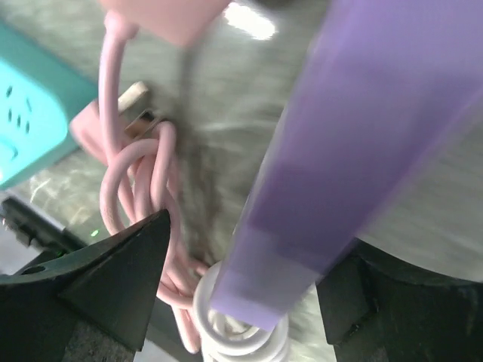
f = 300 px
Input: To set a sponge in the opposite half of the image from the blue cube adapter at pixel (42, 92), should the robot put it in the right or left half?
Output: Right.
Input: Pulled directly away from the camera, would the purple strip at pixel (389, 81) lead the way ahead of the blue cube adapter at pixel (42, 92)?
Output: No.
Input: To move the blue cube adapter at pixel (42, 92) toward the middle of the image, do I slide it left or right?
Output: Right.
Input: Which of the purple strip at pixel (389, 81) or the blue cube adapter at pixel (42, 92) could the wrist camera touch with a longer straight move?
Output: The blue cube adapter.
